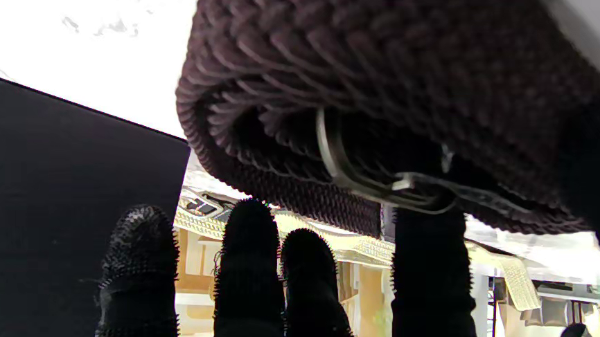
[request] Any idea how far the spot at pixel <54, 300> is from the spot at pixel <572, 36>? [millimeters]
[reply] They're about 192 millimeters apart.
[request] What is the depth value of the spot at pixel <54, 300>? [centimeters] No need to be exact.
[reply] Depth: 15 centimeters.
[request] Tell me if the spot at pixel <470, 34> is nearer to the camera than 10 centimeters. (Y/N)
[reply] Y.
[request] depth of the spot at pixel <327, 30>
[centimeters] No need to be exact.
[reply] It's about 6 centimeters away.
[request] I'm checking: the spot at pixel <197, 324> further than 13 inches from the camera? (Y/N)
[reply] Y.
